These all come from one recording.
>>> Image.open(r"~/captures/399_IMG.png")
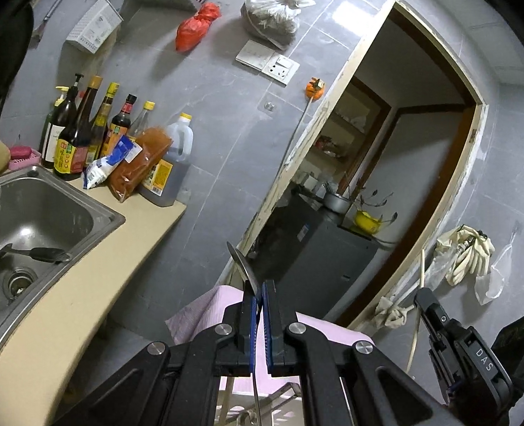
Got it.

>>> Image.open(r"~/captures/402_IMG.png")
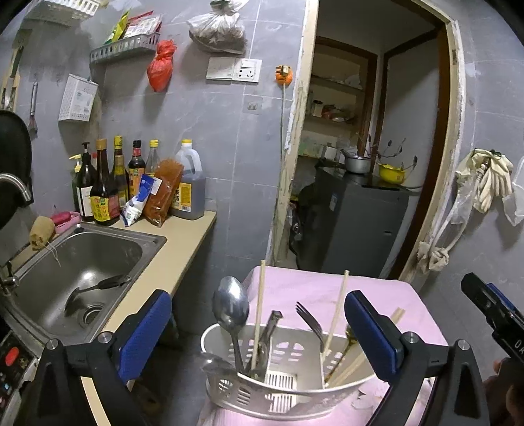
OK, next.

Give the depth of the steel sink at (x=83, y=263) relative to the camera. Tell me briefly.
Somewhere near 49.2 cm.

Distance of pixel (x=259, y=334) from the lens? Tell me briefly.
Maybe 20.8 cm.

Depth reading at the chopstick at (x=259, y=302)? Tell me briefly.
Approximately 20.8 cm.

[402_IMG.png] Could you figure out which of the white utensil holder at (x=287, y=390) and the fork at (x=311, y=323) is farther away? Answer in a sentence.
The fork lies farther out.

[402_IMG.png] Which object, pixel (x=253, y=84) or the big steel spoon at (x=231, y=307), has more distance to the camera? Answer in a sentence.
The farther one is pixel (x=253, y=84).

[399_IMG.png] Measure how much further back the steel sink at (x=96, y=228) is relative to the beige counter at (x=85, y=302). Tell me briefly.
By about 12.6 cm.

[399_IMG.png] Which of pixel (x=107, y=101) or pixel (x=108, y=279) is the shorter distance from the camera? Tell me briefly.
pixel (x=108, y=279)

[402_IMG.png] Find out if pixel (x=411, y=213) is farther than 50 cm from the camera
yep

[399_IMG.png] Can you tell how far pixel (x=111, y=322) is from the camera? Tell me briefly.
Looks like 76.2 cm.

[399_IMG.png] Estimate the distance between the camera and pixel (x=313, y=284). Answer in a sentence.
It's 121.4 cm away.

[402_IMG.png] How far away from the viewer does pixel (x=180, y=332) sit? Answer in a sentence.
It's 99.6 cm away.

